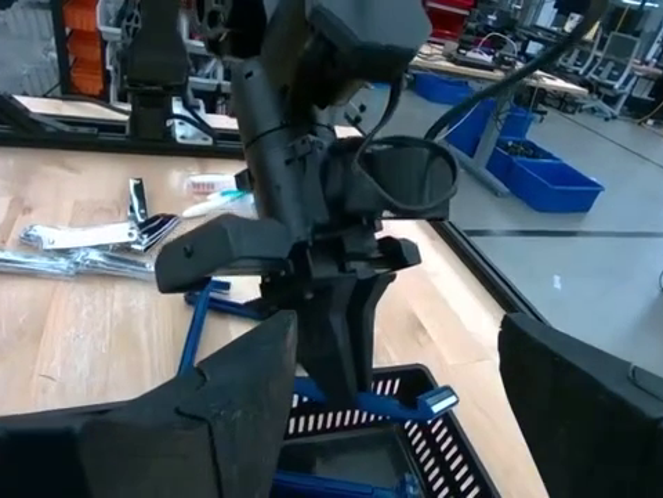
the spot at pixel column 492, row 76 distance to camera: 8.1 feet
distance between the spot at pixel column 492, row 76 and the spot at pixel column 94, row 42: 6.9 feet
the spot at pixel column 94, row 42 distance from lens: 7.5 feet
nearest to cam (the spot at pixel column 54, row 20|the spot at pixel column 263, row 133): the spot at pixel column 263, row 133
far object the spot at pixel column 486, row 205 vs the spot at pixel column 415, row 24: the spot at pixel column 486, row 205
